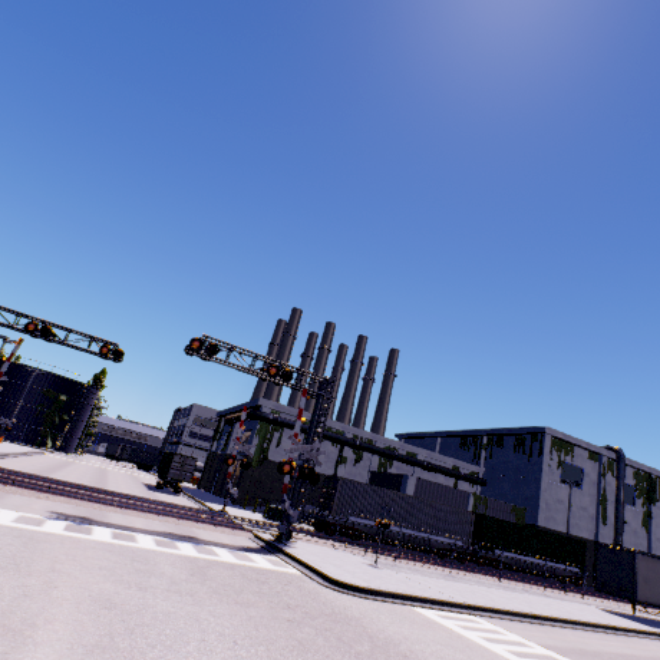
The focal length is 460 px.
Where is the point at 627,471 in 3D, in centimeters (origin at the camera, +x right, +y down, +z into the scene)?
(3849, 1868, 5603)

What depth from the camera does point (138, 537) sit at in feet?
53.7

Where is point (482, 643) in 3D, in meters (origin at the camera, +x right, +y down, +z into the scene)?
(4.21, 8.67, 11.99)

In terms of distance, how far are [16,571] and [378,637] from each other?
7.73m

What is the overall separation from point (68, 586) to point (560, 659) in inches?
499

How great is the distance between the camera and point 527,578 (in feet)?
111

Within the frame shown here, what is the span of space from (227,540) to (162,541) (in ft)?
15.9

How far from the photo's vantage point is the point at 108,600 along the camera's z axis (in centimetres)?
883

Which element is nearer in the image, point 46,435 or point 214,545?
point 214,545

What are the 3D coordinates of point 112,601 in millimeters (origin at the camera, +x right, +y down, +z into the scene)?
(-4065, 5222, 8799)

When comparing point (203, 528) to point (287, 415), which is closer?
point (203, 528)

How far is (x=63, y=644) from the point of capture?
6507 mm

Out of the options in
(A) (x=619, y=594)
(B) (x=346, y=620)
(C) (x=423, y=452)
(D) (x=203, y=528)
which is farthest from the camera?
(C) (x=423, y=452)

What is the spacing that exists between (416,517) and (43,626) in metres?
30.2

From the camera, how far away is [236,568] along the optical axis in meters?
14.7

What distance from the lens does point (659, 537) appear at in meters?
55.8

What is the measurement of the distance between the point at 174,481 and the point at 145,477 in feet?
81.3

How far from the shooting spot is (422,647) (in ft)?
33.7

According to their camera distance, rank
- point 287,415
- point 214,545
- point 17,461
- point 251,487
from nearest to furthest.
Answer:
point 214,545 < point 17,461 < point 251,487 < point 287,415

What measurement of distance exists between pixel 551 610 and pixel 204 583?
16983 mm

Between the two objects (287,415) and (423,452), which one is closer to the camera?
(287,415)

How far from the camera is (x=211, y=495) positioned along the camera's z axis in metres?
52.0

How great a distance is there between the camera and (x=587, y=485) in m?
52.4
